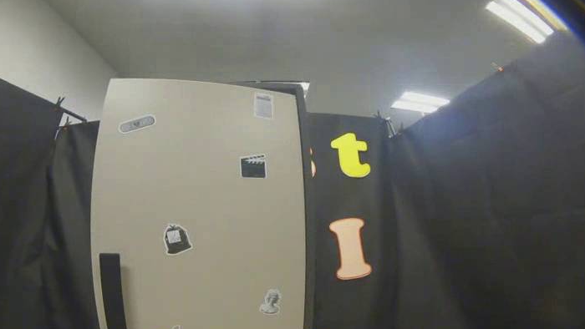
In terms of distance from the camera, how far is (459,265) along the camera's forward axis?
2.887ft

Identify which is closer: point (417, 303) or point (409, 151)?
point (417, 303)

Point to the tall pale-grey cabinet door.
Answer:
(203,245)

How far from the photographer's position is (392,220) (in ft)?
4.142

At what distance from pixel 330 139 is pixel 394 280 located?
2.836ft

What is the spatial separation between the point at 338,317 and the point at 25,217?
1.458 m

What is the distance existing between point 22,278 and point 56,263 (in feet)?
0.594

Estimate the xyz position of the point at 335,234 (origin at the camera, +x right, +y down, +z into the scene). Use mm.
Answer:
(203, 354, 1204)

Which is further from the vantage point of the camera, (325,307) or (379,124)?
(379,124)

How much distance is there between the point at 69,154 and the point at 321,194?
47.40 inches

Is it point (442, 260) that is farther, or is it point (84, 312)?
point (442, 260)

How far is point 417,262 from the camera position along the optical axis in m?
1.063

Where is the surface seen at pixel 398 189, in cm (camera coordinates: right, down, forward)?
(54.1, 11.8, 132.6)

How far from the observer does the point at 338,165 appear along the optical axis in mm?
1373

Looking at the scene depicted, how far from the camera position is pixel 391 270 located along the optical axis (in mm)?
1150

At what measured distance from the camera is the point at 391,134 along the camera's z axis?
5.036 feet

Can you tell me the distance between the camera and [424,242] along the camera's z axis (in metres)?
1.084

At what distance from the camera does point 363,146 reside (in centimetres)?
145.4
